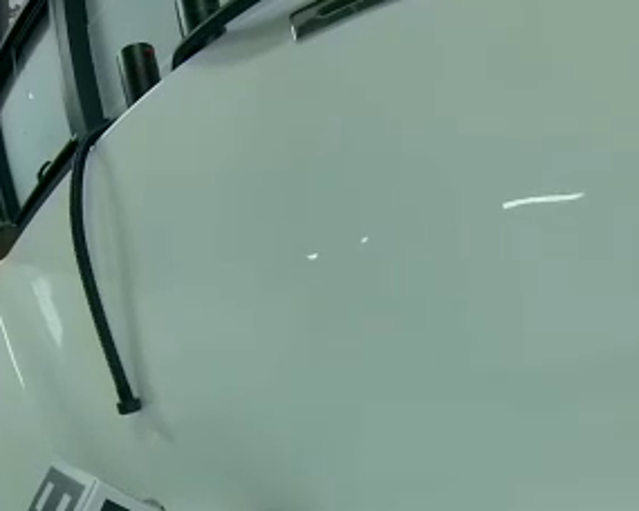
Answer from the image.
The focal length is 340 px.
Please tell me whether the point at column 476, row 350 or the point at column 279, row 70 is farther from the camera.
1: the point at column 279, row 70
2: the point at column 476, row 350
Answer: 1
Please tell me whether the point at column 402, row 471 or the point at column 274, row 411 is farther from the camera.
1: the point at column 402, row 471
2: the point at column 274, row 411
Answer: 2
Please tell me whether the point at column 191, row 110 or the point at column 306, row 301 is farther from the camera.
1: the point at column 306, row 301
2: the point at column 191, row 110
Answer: 2
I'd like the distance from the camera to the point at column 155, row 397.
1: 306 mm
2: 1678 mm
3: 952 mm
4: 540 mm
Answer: 1
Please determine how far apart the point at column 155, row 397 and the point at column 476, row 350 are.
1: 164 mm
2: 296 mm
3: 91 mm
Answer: 2
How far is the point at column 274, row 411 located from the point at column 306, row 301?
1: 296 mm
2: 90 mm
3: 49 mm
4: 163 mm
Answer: 2
